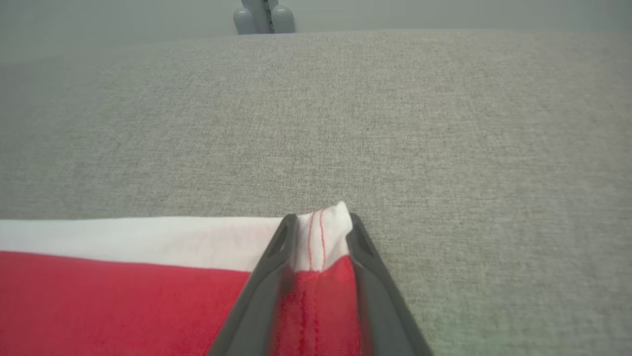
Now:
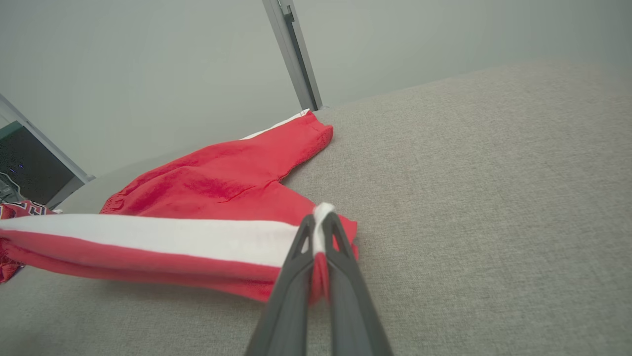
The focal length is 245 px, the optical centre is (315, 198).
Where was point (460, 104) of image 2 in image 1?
[583, 179]
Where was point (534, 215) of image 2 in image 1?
out of view
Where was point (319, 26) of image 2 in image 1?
out of view
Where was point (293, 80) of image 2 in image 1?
out of view
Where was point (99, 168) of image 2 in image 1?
out of view
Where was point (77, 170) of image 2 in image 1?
out of view
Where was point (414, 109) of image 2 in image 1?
[451, 149]
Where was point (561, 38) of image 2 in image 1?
out of view
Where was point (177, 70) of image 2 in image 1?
out of view
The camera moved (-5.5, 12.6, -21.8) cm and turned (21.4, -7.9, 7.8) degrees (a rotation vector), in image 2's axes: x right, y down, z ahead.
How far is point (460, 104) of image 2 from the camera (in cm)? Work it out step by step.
Same point in image 1: (583, 179)
Lens distortion: too large to triangulate
Depth by eye: about 29.8 cm
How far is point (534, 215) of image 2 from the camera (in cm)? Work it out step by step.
Same point in image 1: out of view, so can't triangulate
Depth by eye: about 17.0 cm
